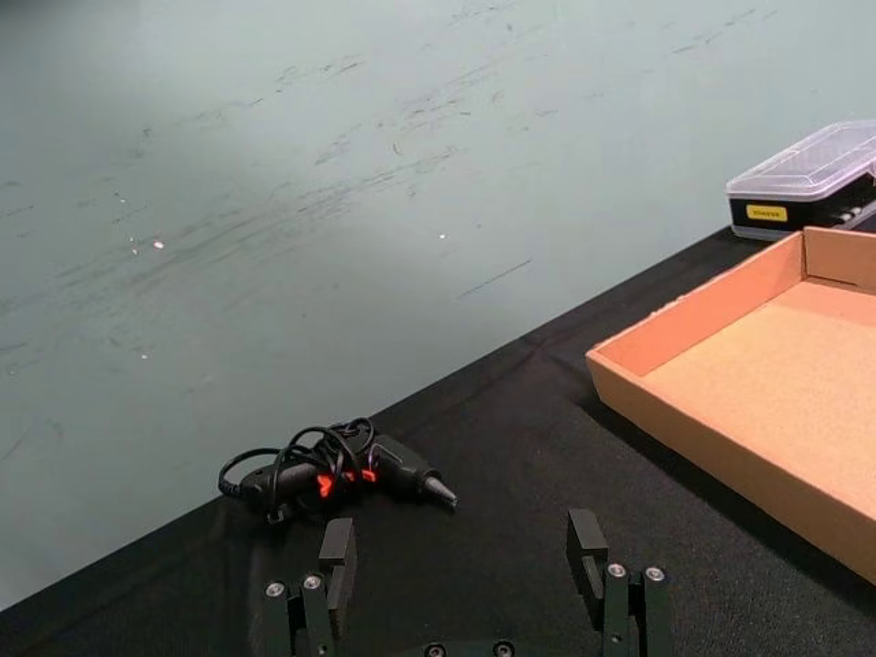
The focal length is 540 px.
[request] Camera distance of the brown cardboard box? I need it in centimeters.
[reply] 32.8 cm.
